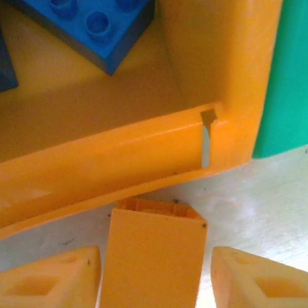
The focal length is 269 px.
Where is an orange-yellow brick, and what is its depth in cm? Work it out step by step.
Pixel: (152, 275)
Edges: (105, 258), (201, 270)
Apparent size = √((201 - 105)² + (270 - 258)²) = 97 px
Real size ≈ 3.1 cm
Depth = focal length · real size / apparent size = 269 · 3.1 / 97 = 8.6 cm
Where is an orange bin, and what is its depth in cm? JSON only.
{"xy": [71, 180], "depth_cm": 7.7}
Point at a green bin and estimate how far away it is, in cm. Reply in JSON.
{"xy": [289, 98], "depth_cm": 7.0}
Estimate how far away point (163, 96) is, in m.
0.114
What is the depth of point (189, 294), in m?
0.086
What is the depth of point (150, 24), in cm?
11.5
